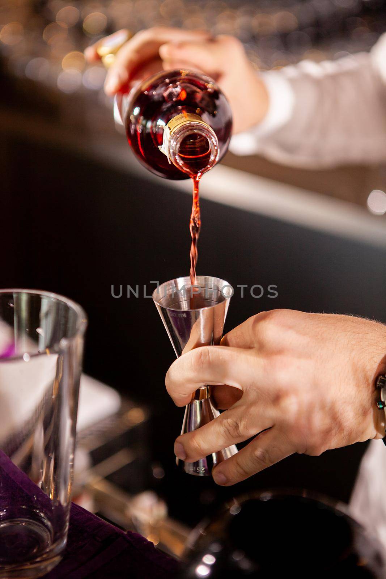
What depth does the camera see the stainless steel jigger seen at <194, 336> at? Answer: 506 mm
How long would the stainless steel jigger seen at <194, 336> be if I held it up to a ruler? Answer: 113 mm
